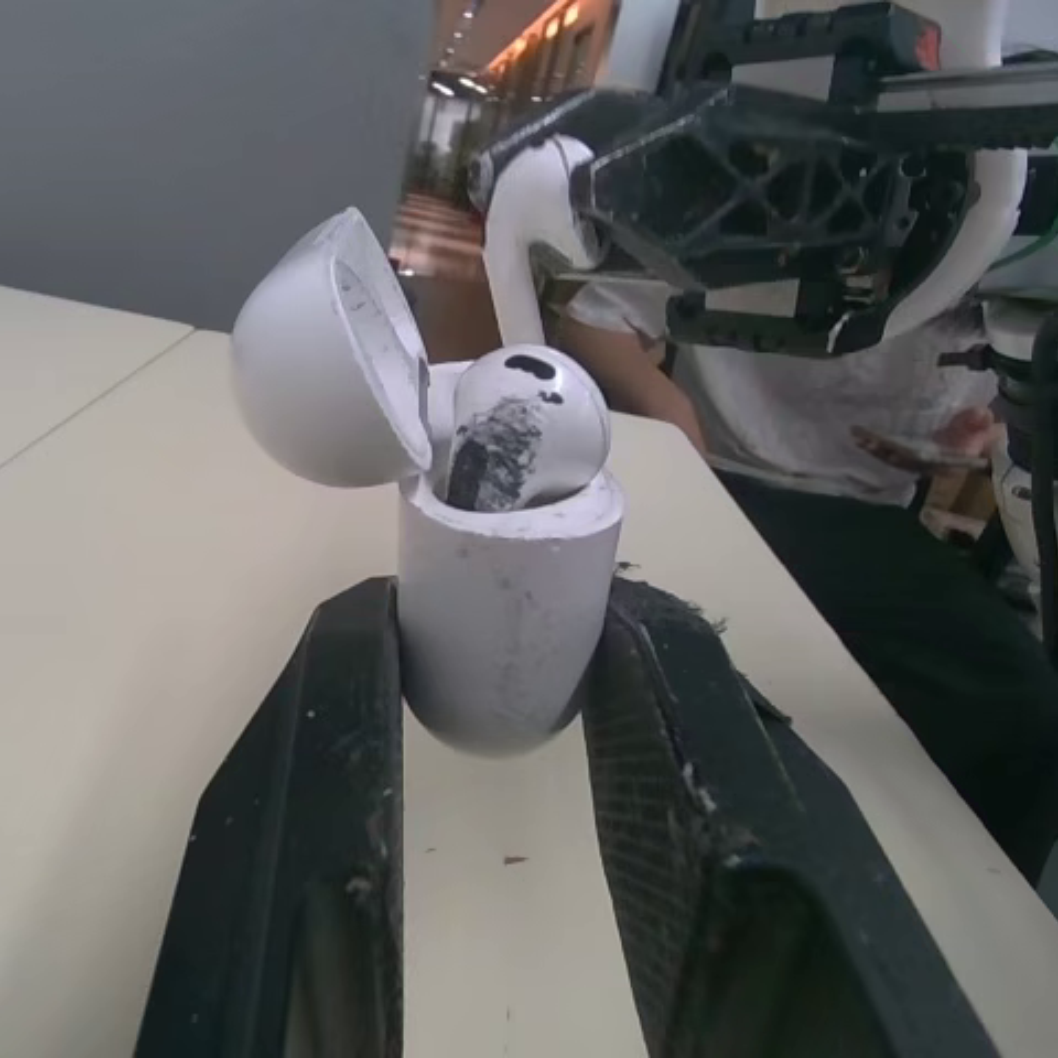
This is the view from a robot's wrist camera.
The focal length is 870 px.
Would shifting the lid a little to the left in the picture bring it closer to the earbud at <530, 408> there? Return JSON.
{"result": "no"}
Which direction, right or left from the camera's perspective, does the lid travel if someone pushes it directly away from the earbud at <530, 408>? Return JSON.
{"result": "left"}
